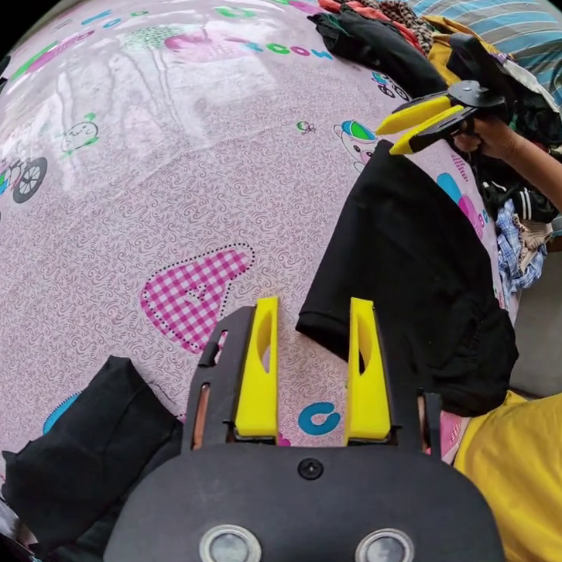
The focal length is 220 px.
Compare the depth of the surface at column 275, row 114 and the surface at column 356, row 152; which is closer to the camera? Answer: the surface at column 275, row 114
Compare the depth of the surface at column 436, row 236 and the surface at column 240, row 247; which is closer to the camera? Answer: the surface at column 240, row 247
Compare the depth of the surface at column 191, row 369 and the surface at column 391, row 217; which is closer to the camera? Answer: the surface at column 191, row 369
